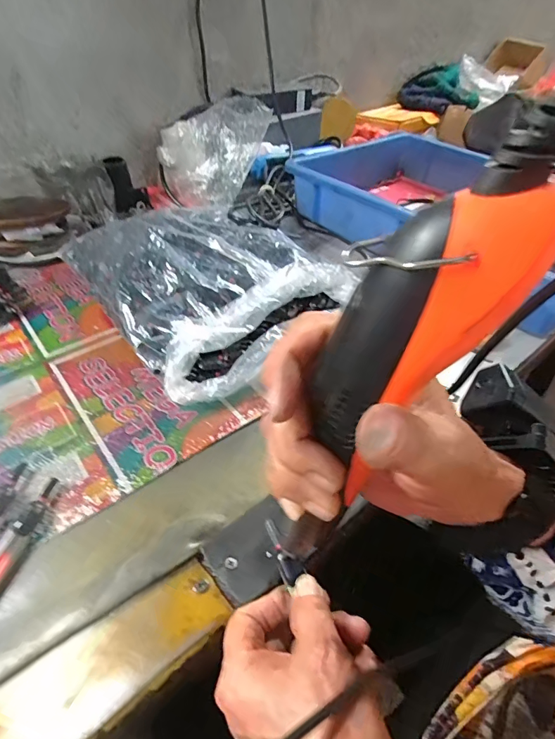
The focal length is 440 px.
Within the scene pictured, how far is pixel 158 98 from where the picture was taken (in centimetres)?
68.6

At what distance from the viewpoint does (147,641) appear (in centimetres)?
25.5

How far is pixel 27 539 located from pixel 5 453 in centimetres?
8.8

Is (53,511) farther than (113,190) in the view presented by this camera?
No

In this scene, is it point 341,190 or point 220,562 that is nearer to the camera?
point 220,562

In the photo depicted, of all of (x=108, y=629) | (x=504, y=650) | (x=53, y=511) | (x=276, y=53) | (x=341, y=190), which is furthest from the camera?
(x=276, y=53)

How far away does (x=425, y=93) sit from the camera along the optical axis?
0.971m

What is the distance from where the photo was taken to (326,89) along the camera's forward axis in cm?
87.6

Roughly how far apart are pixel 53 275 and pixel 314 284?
32.7cm

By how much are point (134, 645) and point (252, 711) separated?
8.9cm

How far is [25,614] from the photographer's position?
0.265 meters

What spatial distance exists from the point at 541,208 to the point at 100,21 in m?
0.709

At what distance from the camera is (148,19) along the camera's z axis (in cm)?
61.7

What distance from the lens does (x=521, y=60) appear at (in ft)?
3.891

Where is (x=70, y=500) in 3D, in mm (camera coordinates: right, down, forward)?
(-149, 95, 321)

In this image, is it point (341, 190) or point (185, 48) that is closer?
point (341, 190)

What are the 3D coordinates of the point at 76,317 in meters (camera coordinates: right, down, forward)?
(-0.221, -0.057, 0.486)

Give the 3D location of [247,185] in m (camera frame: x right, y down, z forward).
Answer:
(-0.048, -0.295, 0.700)

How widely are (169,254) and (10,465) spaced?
0.245m

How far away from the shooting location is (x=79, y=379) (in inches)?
16.24

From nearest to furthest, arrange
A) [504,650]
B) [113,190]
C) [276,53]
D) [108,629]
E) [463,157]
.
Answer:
[108,629] → [504,650] → [113,190] → [463,157] → [276,53]

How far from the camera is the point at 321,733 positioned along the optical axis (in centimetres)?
17.8

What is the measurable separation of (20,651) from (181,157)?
62.5 centimetres
